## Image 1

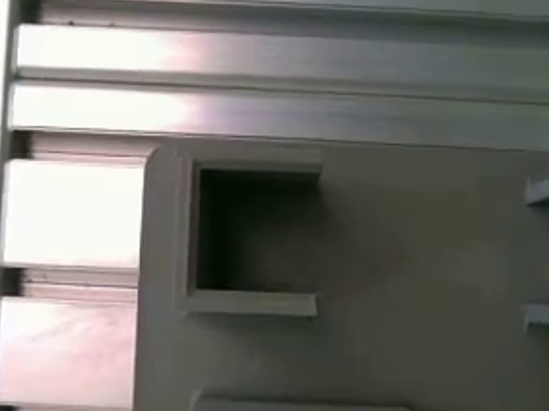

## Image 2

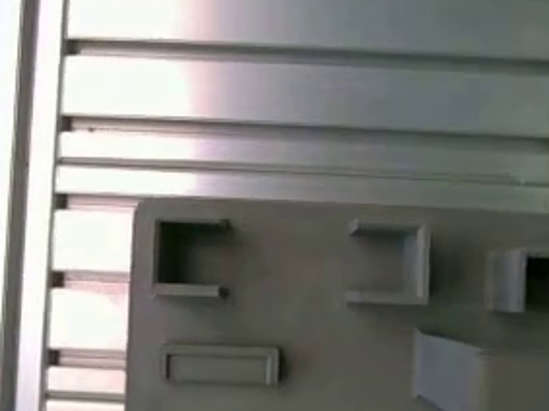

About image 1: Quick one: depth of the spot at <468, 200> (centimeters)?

21.8 centimeters

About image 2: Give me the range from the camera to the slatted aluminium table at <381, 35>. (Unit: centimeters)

40.2 centimeters

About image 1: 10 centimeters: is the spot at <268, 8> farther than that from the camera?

Yes

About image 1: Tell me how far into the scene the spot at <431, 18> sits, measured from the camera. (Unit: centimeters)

23.1 centimeters

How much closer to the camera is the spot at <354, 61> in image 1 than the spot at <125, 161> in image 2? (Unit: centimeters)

16.8 centimeters

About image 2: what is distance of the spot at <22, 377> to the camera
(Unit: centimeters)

38.3 centimeters

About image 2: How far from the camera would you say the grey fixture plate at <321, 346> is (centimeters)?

37.8 centimeters

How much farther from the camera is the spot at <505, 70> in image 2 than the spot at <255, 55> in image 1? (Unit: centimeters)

17.3 centimeters

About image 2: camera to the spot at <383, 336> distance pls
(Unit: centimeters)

37.9 centimeters

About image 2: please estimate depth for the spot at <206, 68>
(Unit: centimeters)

40.0 centimeters

